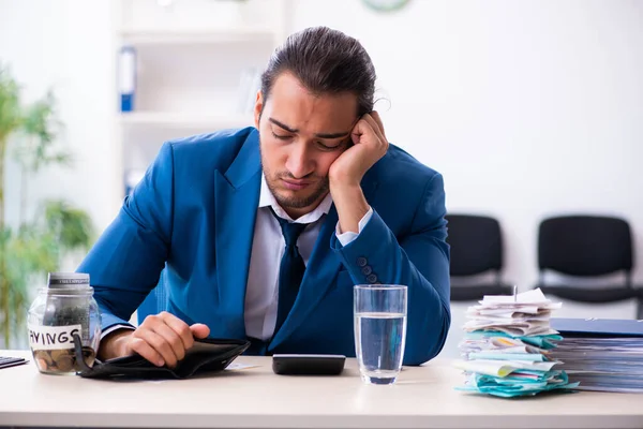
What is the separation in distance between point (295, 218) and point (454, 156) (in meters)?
3.21

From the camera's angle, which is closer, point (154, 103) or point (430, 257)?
point (430, 257)

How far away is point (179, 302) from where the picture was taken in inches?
71.5

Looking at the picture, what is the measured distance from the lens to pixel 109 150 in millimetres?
4762

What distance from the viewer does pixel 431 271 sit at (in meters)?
1.72

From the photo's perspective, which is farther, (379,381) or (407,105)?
(407,105)

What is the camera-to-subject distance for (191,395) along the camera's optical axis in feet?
3.86

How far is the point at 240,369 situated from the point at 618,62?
3.95 metres

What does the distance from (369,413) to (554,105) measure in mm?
4063

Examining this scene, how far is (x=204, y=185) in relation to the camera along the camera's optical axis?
1773mm

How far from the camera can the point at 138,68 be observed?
4.72m

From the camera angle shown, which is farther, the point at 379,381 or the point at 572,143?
the point at 572,143

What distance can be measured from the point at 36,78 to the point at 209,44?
1031 millimetres

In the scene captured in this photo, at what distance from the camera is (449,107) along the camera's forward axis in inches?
191

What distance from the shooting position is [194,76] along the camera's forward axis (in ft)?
15.5

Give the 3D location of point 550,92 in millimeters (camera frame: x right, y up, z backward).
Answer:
(1284, 683, -4820)

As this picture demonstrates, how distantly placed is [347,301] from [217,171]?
39 centimetres

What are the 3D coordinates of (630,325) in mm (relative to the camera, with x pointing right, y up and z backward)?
(533, -191, -1481)

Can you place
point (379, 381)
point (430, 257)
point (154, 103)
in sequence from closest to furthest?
point (379, 381) < point (430, 257) < point (154, 103)

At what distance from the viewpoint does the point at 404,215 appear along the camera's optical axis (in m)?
1.77

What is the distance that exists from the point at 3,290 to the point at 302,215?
3.18 meters

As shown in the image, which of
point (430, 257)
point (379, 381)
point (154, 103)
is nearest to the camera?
point (379, 381)

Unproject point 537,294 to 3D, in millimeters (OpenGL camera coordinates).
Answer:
(334, -124, -1330)
